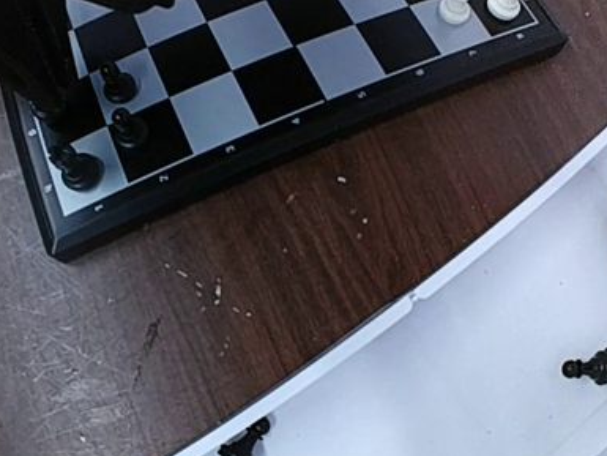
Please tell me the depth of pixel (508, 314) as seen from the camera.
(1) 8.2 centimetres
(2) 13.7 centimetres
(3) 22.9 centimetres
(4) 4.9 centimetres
3
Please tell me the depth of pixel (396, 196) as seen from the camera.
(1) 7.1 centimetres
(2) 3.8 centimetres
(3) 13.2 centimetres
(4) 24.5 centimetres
4
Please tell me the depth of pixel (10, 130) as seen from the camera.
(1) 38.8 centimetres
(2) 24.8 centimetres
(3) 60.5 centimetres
2
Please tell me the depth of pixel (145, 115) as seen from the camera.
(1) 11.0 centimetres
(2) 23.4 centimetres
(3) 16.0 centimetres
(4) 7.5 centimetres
2
